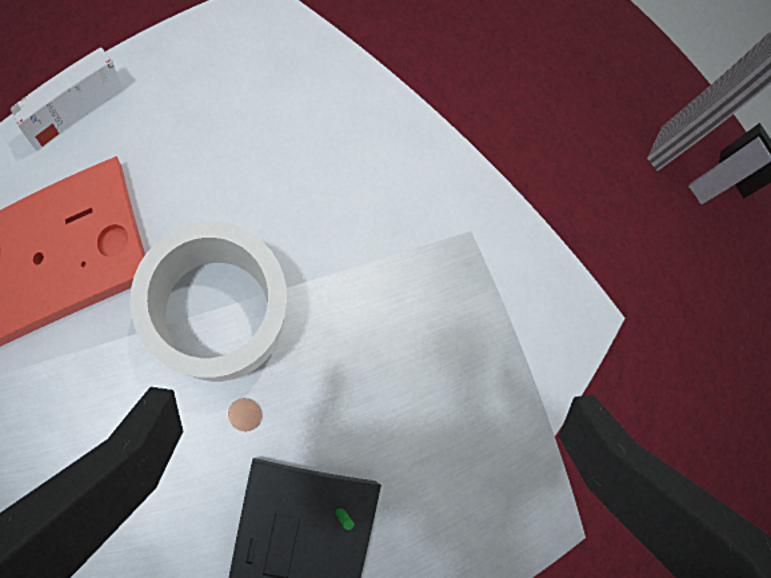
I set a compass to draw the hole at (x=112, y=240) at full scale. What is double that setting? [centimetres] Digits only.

2.6

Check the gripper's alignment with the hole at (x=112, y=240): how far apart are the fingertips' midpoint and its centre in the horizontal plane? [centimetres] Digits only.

19.0

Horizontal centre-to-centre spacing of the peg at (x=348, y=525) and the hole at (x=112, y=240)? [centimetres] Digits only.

24.9

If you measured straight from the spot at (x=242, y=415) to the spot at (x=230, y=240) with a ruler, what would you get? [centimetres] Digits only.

11.8

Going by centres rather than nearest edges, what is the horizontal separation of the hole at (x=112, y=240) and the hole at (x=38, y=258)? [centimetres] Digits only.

6.7

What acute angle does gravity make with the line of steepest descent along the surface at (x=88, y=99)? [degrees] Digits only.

0

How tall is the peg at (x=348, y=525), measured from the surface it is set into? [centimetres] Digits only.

3.0

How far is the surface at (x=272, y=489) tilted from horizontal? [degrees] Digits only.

0

